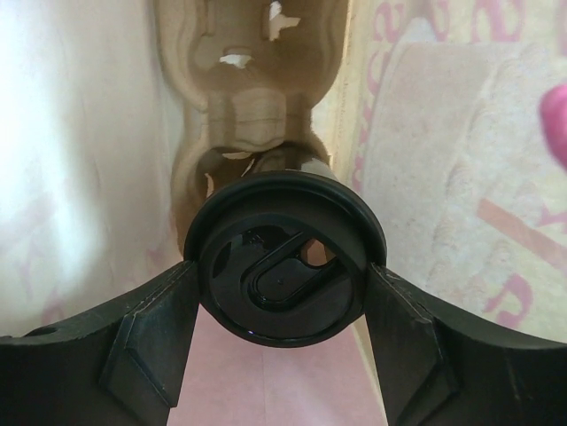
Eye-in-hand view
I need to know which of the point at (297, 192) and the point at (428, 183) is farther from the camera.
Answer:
the point at (428, 183)
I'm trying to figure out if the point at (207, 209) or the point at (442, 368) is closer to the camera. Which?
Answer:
the point at (442, 368)
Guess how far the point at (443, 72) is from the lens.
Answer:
approx. 6.7 inches
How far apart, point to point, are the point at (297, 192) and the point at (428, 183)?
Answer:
approx. 3.7 inches
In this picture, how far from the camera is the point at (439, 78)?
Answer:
approx. 6.8 inches
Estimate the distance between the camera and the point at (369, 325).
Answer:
approx. 5.4 inches
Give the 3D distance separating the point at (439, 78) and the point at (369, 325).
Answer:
approx. 4.9 inches
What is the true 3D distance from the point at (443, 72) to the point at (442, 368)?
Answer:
approx. 5.7 inches
